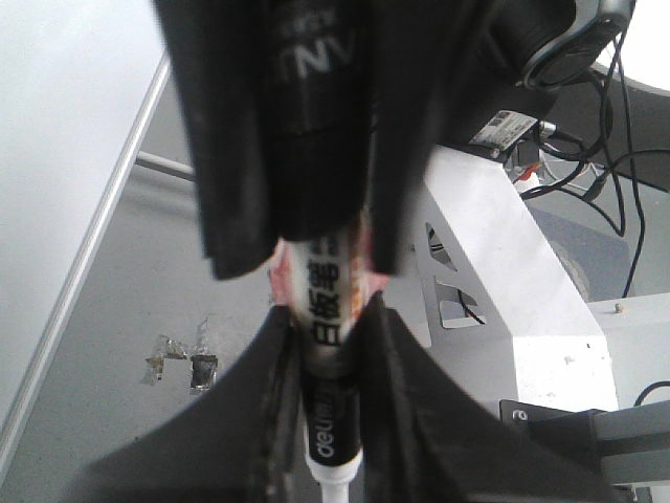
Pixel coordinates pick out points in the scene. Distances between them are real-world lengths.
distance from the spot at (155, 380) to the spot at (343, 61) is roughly 106 cm
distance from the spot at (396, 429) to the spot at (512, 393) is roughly 47 cm
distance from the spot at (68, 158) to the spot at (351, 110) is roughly 36 cm
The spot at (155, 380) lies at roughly 102 cm from the camera.
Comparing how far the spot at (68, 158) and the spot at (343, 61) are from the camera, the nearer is the spot at (343, 61).
